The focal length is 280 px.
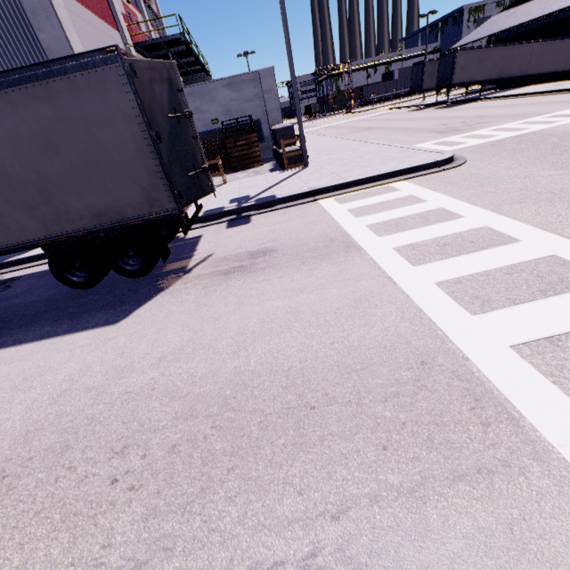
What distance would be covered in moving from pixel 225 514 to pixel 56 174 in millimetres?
6378

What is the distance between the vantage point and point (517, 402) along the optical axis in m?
2.53

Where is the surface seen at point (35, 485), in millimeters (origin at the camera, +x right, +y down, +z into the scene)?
(-2409, 1937, 2748)

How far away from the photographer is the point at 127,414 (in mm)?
3268

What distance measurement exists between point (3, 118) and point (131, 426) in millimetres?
5754

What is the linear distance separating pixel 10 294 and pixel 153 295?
478 cm

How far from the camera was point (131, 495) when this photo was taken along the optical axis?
249 cm

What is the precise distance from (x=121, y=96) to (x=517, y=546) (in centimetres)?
722

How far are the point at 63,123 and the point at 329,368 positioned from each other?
6116 mm

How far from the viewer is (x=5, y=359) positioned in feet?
15.7

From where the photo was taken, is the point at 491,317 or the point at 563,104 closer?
the point at 491,317

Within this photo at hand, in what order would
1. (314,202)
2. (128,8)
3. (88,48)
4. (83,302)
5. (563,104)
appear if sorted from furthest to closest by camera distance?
(128,8)
(563,104)
(88,48)
(314,202)
(83,302)

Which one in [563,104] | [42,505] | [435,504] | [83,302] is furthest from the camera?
[563,104]

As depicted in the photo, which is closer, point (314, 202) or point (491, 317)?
point (491, 317)

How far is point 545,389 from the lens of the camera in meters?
2.57

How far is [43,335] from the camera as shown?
5.22 m

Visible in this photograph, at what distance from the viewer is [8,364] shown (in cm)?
462

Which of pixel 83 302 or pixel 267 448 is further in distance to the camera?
pixel 83 302

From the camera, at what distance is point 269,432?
2744 mm

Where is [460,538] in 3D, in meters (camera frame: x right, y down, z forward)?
(1.14, 1.65, 1.86)

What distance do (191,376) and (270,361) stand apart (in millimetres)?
1022

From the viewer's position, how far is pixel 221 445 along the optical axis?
2723 mm

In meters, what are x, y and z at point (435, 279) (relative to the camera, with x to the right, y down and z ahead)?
(2.29, -0.09, 4.32)
